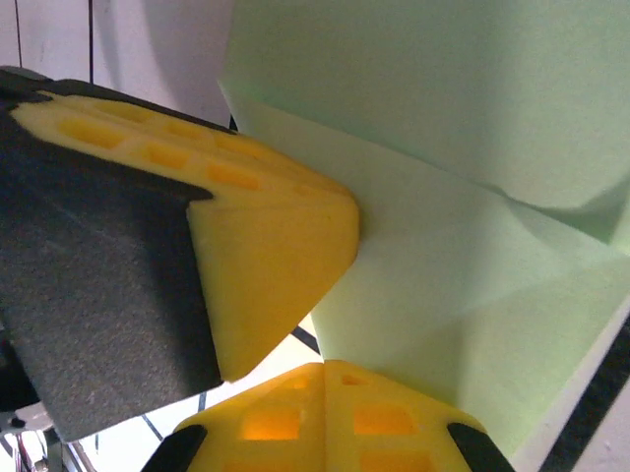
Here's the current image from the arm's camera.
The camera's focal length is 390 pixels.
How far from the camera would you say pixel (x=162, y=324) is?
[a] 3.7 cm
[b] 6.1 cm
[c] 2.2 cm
[b] 6.1 cm
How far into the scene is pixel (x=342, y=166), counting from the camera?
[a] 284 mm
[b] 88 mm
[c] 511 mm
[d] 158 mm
[b] 88 mm
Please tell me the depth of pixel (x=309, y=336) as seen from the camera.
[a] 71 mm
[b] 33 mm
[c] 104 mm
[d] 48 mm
[c] 104 mm
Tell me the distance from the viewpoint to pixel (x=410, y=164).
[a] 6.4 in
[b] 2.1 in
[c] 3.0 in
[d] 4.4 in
[c] 3.0 in
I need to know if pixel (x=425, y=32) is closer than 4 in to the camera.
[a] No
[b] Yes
[b] Yes
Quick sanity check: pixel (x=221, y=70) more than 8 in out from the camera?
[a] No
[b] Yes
[a] No
